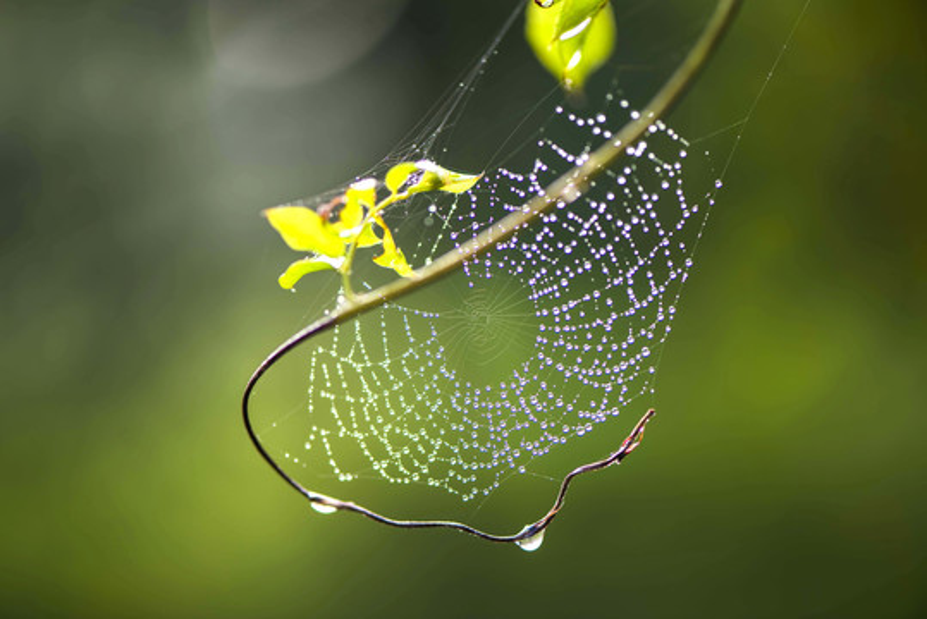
The length of the green leaf at (x=305, y=231) is what? Answer in millimetres. Roughly is fine. 13
the green leaf at (x=305, y=231), width
Answer in millimetres. Roughly is fine. 6
How long is the green sprout at (x=358, y=222)? Answer in millimetres. Roughly is fine. 34
